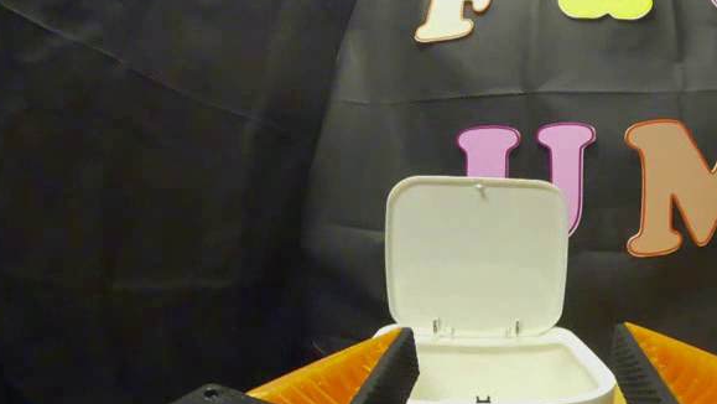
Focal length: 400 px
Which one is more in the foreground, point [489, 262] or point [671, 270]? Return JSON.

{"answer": "point [489, 262]"}

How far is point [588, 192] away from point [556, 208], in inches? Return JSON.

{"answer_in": 16.0}

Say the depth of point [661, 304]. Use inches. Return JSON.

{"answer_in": 23.8}

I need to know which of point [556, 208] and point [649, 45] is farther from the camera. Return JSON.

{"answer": "point [649, 45]"}

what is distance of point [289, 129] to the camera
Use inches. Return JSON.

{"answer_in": 38.2}

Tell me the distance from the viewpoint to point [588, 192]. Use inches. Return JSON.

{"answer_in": 27.1}

